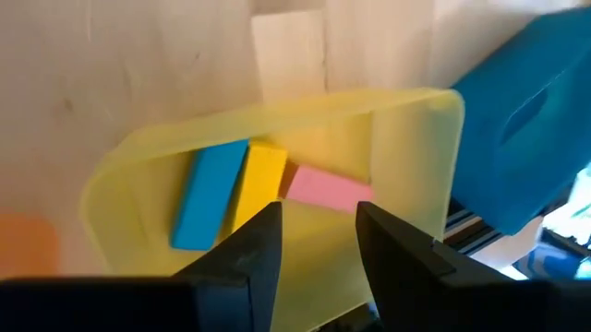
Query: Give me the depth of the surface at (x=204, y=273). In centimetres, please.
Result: 5.9 centimetres.
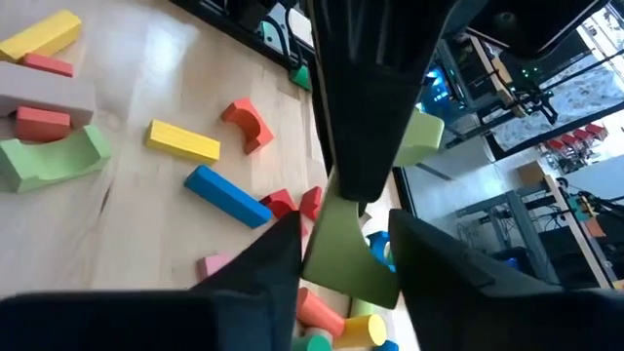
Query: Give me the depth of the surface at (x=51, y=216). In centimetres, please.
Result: 23.3 centimetres.
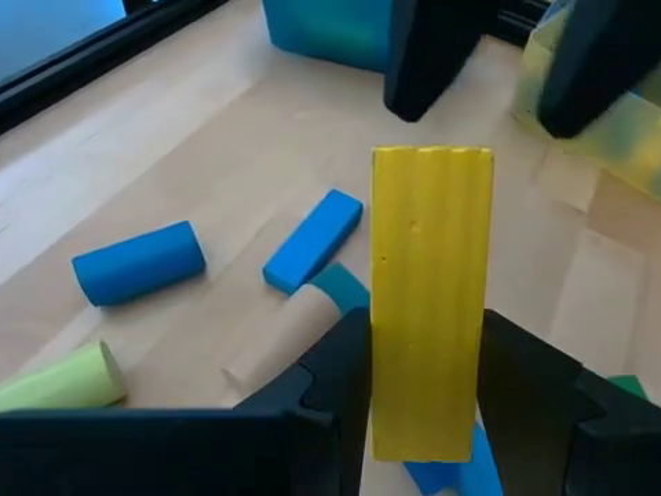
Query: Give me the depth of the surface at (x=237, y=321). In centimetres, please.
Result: 25.5 centimetres.
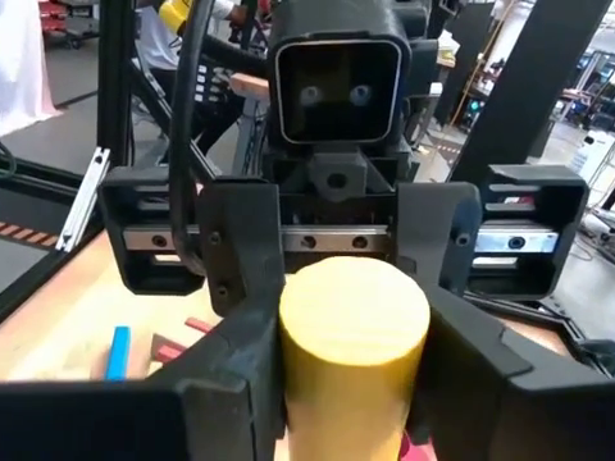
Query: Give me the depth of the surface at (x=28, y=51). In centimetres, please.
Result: 269.8 centimetres.
